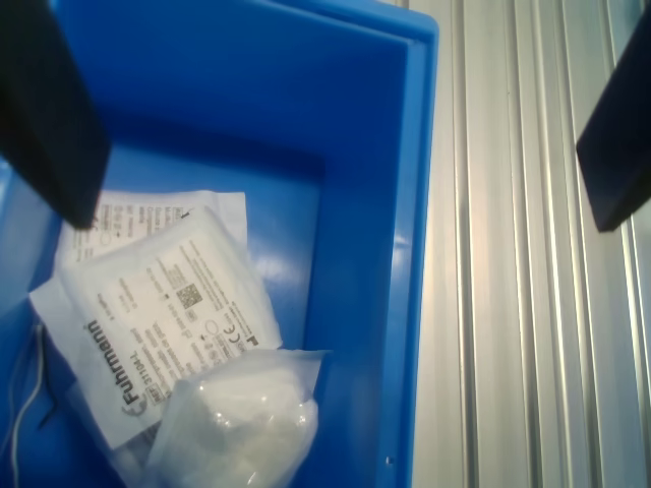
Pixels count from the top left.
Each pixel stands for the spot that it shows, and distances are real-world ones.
How far apart, point to point, are pixel (639, 459) and pixel (322, 28)? -> around 31.6 cm
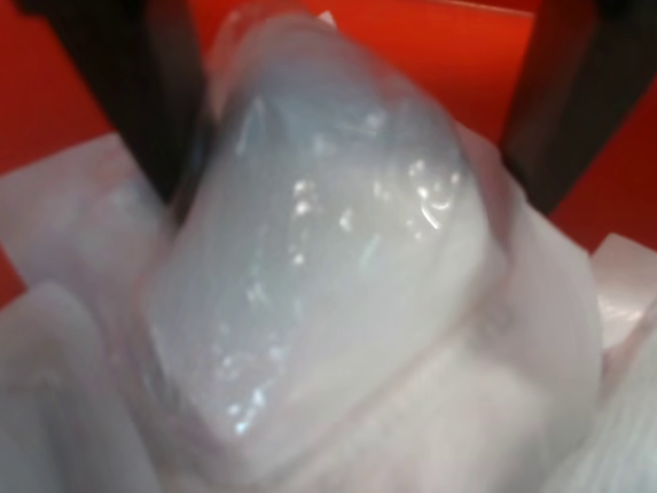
How far apart, point to point, are pixel (502, 95) and pixel (435, 53)? -> around 1.6 cm
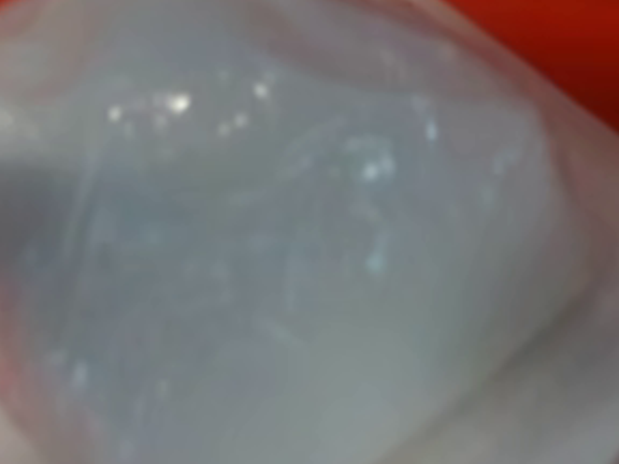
How far apart, point to point, are pixel (357, 175) and pixel (31, 366)? -> around 3.2 cm
